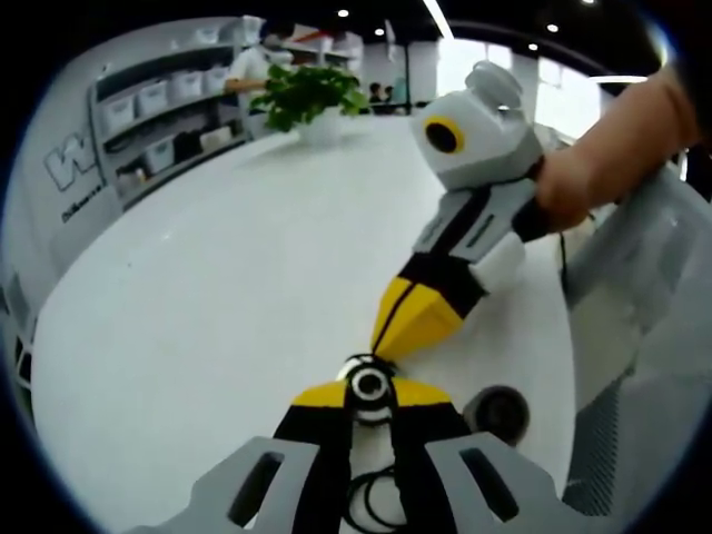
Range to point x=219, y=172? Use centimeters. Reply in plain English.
58.4cm or so.
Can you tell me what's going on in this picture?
On a white table, a gripper with yellow-tipped jaws is at a small ring-shaped part while a second, hand-held gripper reaches in from the right, with a leafy plant and shelves of bins behind.
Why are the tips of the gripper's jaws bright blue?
They're yellow, not blue.
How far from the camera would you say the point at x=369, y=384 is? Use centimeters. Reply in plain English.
Somewhere near 11.3cm.
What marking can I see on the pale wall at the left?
A large letter W with smaller text below.
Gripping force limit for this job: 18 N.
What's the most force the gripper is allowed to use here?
18 N
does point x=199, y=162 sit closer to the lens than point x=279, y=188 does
no
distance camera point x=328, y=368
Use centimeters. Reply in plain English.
Somewhere near 14.9cm.
